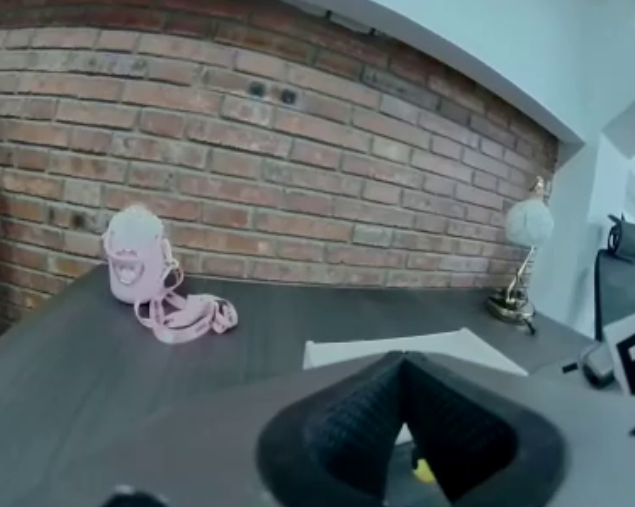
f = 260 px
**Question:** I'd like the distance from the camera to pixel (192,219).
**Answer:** 593 mm

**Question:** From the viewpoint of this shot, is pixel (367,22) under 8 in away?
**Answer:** No

